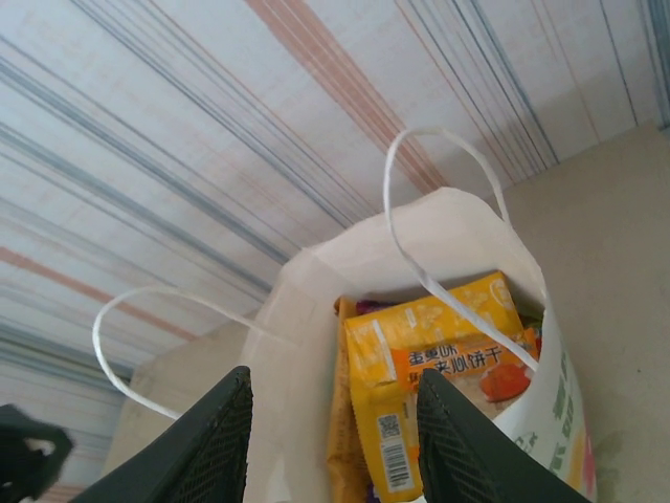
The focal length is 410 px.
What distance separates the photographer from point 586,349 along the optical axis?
390mm

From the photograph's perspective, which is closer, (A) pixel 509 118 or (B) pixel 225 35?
(B) pixel 225 35

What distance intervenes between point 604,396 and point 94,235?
683mm

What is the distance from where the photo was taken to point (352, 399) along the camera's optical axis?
0.30 m

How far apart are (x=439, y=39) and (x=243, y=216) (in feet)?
1.13

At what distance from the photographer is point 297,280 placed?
1.057ft

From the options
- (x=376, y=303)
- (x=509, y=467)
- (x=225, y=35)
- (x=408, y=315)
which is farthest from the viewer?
(x=225, y=35)

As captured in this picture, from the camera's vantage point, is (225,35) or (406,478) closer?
(406,478)

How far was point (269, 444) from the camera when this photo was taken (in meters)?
0.28

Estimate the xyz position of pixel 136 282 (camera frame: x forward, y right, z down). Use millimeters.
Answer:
(732, -349, 59)

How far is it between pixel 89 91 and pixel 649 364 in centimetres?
61.0

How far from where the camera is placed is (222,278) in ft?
2.36

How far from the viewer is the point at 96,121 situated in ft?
1.55

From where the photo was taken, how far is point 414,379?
288 mm

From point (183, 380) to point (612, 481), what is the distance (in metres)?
0.74

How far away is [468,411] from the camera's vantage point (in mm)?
77

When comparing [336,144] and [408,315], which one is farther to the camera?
[336,144]

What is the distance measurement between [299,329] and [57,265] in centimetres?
57.9

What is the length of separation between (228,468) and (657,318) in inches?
16.64

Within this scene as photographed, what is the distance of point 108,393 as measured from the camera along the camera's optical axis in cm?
99.7

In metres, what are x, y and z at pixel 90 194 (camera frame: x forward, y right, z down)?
(0.565, -0.334, -0.075)

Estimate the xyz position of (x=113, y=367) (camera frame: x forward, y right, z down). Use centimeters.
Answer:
(100.4, -53.7, 29.0)

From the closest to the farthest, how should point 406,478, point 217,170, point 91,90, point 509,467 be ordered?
1. point 509,467
2. point 406,478
3. point 91,90
4. point 217,170
